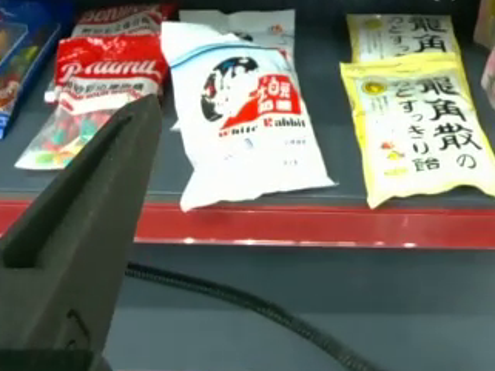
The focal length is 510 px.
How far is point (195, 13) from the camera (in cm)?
56.5
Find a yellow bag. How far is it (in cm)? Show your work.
Position in the image: (426, 153)
Edges: (360, 142), (476, 118)
Size in pixels = √((476 − 360)² + (142 − 118)²) = 118 px
Actual size ≈ 11.2 cm
Depth = focal length × actual size / size in pixels = 510 × 11.2 / 118 = 48.4 cm
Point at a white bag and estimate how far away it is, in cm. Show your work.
Position in the image: (249, 137)
Edges: (179, 115), (300, 95)
Size in pixels = √((300 − 179)² + (115 − 95)²) = 123 px
Actual size ≈ 11.0 cm
Depth = focal length × actual size / size in pixels = 510 × 11.0 / 123 = 45.6 cm
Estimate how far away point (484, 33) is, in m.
0.570
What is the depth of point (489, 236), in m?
0.443
